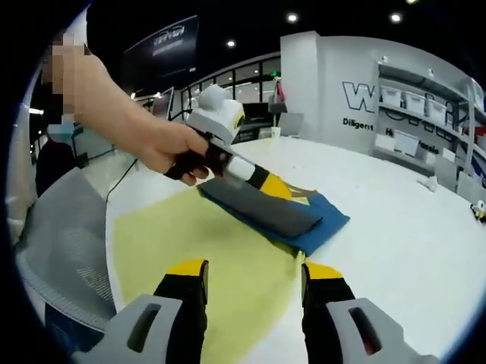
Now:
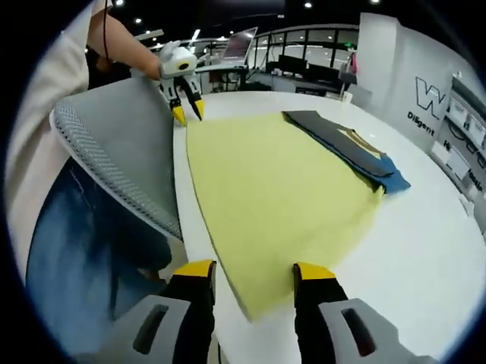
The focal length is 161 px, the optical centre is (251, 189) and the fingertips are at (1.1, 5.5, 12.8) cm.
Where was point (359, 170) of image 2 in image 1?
[275, 237]
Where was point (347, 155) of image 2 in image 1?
[262, 222]
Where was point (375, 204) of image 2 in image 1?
[293, 277]
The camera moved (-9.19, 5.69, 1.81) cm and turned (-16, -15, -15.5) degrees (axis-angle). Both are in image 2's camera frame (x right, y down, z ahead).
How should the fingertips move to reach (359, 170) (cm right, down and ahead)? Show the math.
In image 1: (275, 237)
Lens distortion: too large to triangulate
Depth by eye ≈ 22.7 cm
Right of the camera ≈ 18.2 cm
Down from the camera ≈ -3.3 cm
From the fingertips = (right, down, depth) - fingertips = (18.2, -3.3, 22.7) - (1.1, 5.5, 12.8) = (17.1, -8.8, 9.9) cm
Between the fingers? no
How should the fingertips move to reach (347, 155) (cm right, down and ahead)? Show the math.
In image 1: (262, 222)
Lens distortion: too large to triangulate
Depth by eye ≈ 26.0 cm
Right of the camera ≈ 18.0 cm
Down from the camera ≈ -6.4 cm
From the fingertips = (right, down, depth) - fingertips = (18.0, -6.4, 26.0) - (1.1, 5.5, 12.8) = (16.9, -11.9, 13.2) cm
Between the fingers? no
